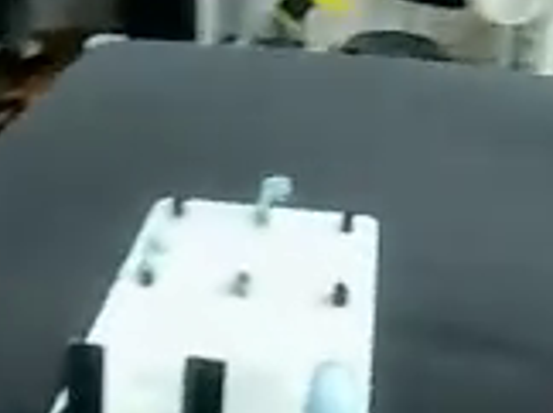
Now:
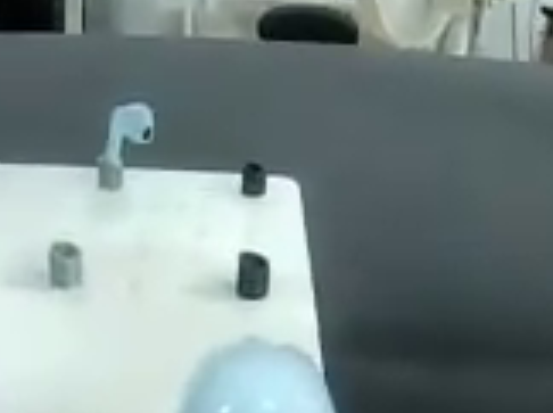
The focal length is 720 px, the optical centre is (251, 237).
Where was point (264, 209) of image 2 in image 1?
[353, 244]
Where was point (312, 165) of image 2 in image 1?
[392, 202]
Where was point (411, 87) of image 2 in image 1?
[486, 116]
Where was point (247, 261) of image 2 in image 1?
[338, 288]
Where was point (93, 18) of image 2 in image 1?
out of view
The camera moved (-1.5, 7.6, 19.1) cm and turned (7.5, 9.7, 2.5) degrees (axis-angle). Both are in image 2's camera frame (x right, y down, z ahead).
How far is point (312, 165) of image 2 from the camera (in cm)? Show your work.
In image 1: (392, 202)
Lens distortion: small
Without the rotation = (392, 202) rotated by (-7.5, -9.7, -2.5) degrees = (269, 293)
Parallax in y = 293 - 165 = 128 px
Pixels from centre = 293 - 237 = 56 px
Depth = (focal length * move down - pixels from centre * move ahead) / parallax = (720 * 7.6 - 56 * 19.1) / 128 = (5472 - 1069.6) / 128 = 4402.4 / 128 = 34.4 cm
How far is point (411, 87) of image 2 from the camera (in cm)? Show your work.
In image 1: (486, 116)
Lens distortion: too large to triangulate
Estimated depth ≈ 51.1 cm
